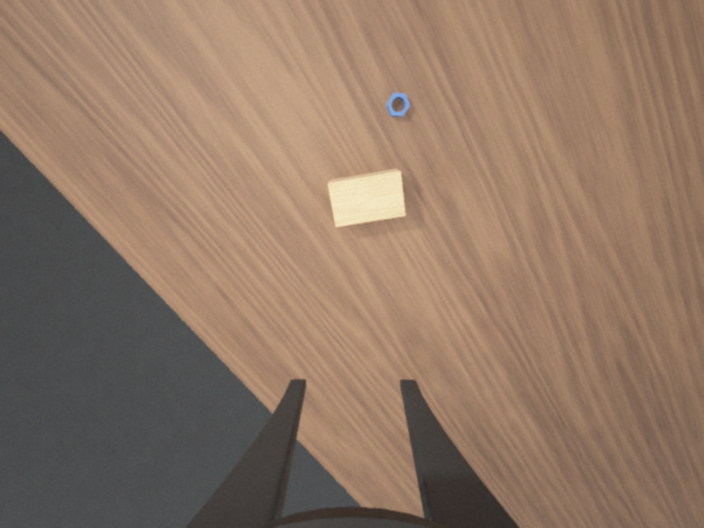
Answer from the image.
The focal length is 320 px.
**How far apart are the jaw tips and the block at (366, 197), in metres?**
Something like 0.117 m.

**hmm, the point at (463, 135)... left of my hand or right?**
Right, judging by the image.

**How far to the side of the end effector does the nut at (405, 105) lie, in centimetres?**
Looks like 3.3 cm to the right.

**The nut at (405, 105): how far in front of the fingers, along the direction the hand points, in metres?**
Close to 0.111 m.

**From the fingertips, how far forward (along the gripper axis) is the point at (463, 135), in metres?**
Looks like 0.118 m.

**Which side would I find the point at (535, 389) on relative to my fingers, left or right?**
Going by the photo, right.

